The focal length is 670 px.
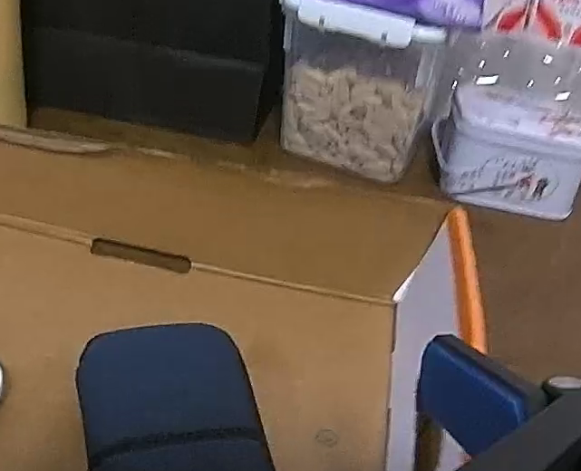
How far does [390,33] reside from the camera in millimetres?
406

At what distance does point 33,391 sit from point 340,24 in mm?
284

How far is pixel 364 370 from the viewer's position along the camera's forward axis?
328mm

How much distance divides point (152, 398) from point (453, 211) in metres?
0.169

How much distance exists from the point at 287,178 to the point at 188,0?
19.6cm

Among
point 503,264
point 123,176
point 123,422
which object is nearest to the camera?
point 123,422

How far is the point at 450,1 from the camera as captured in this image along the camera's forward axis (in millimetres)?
389

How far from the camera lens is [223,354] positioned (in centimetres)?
28.8

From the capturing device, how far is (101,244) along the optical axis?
0.376m

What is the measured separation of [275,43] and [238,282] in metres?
0.195

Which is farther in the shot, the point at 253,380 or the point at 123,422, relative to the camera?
the point at 253,380

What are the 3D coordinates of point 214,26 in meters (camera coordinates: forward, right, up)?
(0.462, -0.053, 0.148)

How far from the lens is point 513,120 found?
0.456 meters

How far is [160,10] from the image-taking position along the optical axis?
1.522 feet

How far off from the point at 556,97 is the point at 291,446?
0.366 meters

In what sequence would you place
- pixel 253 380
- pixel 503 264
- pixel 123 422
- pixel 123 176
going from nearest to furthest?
pixel 123 422
pixel 253 380
pixel 123 176
pixel 503 264

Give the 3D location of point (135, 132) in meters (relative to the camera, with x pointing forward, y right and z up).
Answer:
(0.502, -0.118, 0.078)

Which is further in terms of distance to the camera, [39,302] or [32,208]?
[32,208]

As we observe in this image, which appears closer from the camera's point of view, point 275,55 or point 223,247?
point 223,247

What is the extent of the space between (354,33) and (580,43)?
0.644 ft

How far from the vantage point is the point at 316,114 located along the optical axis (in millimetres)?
468

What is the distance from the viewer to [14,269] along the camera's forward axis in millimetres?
350

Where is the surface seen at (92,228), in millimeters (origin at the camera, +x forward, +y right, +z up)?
(374, -112, 3)
